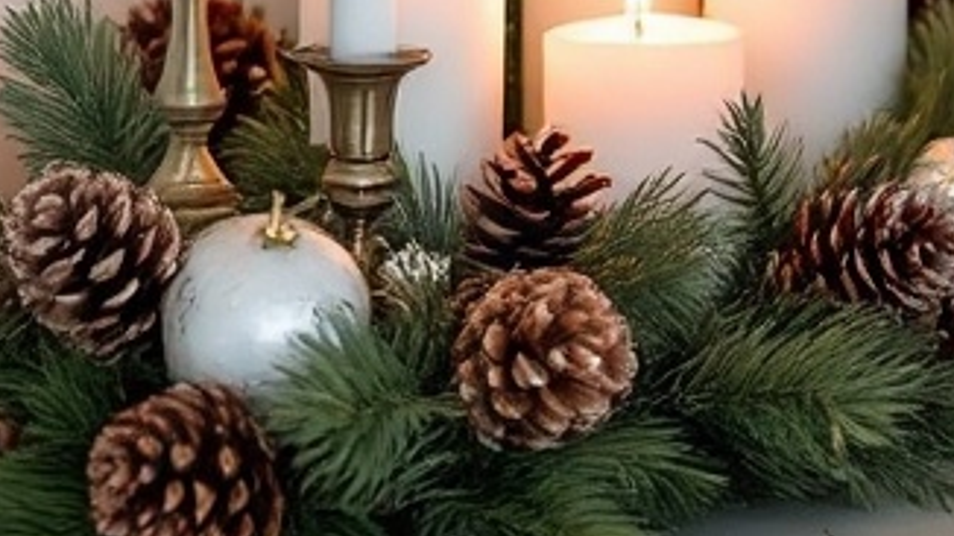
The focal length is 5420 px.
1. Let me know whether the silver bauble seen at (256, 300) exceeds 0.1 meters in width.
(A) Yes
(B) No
(B)
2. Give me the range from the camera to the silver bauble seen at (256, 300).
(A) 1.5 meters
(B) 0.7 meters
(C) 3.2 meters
(A)
